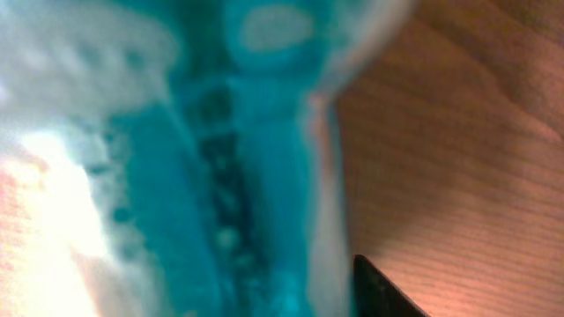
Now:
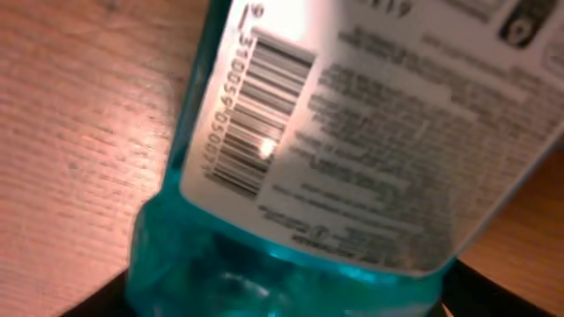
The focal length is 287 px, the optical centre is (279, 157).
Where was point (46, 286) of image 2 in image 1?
out of view
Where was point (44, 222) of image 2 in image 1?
out of view
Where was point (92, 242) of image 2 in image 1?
[0, 235]
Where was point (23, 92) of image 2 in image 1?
out of view
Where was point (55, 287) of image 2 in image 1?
out of view
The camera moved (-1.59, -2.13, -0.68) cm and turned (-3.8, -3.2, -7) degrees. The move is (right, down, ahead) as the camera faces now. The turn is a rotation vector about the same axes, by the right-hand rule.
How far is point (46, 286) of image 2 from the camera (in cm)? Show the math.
Match in image 1: out of view, so can't triangulate
Depth by eye ≈ 10.3 cm
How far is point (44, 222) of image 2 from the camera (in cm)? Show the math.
Match in image 1: out of view, so can't triangulate
Depth by eye ≈ 9.1 cm
